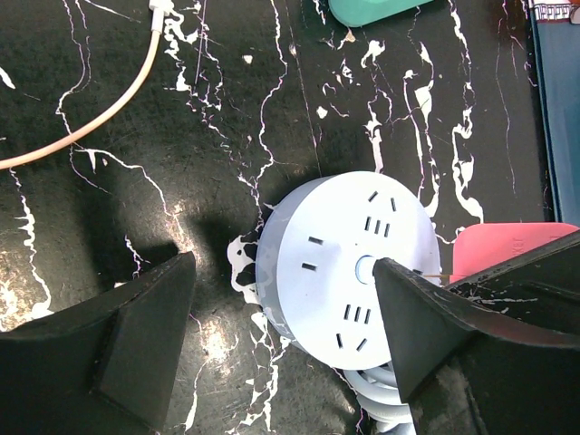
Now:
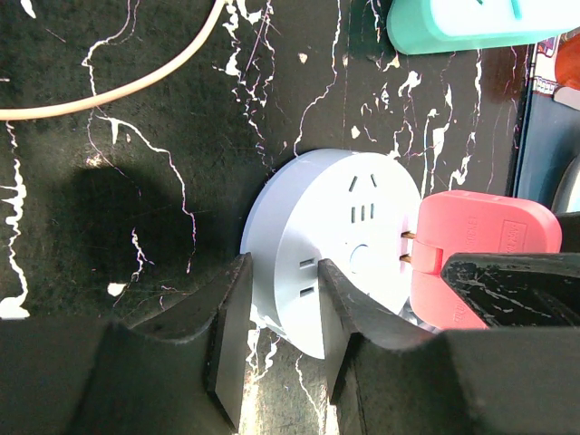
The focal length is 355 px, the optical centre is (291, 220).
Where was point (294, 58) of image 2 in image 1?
[239, 61]
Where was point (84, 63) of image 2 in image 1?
[57, 112]
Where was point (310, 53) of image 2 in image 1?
[254, 52]
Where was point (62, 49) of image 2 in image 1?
[39, 106]
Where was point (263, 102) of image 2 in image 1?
[218, 107]
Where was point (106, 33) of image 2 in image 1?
[69, 85]
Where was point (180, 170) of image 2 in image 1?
[155, 180]
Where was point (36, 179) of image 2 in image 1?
[40, 208]
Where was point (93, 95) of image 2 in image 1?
[69, 134]
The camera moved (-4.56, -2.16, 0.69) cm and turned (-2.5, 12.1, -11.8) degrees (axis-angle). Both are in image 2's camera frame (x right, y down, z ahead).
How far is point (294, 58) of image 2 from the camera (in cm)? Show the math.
In image 1: (239, 61)
Lens distortion: small
Corrected for the turn = (239, 61) rotated by (2.5, -12.1, 11.8) degrees = (196, 18)
Shift in x = 196 - 294 = -98 px
Pixels from centre = 196 - 291 = -95 px
Depth = (focal length * move right - pixels from centre * move ahead) / shift = (355 * (-4.56) - (-95) * 0.69) / (-98) = (-1618.8 - (-65.55)) / (-98) = -1553.25 / (-98) = 15.8 cm
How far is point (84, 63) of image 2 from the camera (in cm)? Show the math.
In image 1: (57, 112)
Lens distortion: small
Corrected for the turn = (57, 112) rotated by (2.5, -12.1, 11.8) degrees = (-39, 9)
Shift in x = -39 - 84 = -123 px
Pixels from centre = -39 - 291 = -330 px
Depth = (focal length * move right - pixels from centre * move ahead) / shift = (355 * (-4.56) - (-330) * 0.69) / (-123) = (-1618.8 - (-227.7)) / (-123) = -1391.1 / (-123) = 11.3 cm
